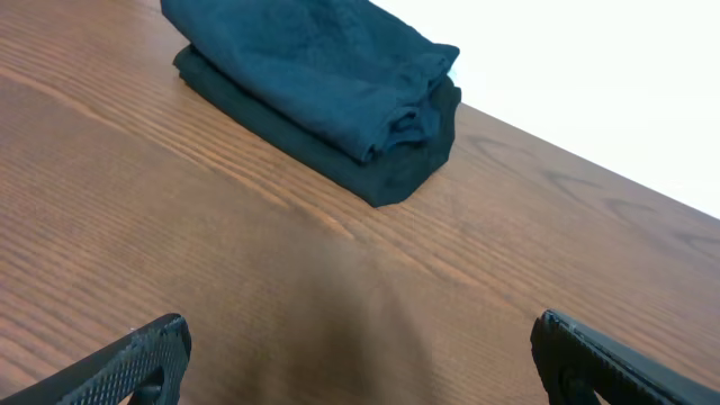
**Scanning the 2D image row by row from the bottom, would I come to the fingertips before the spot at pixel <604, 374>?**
no

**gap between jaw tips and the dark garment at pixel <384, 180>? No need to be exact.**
10 in

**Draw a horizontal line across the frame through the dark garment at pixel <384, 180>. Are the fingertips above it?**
no

